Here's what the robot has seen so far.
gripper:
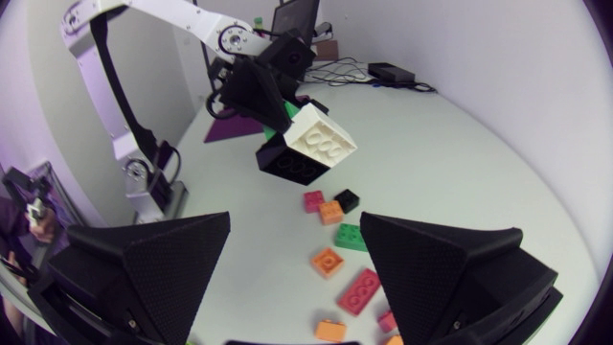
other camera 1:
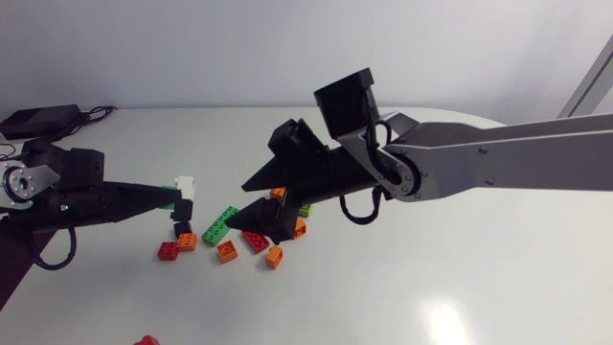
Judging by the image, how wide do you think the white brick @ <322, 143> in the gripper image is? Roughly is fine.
Roughly 3 cm.
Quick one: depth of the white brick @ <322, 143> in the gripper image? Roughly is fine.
Roughly 18 cm.
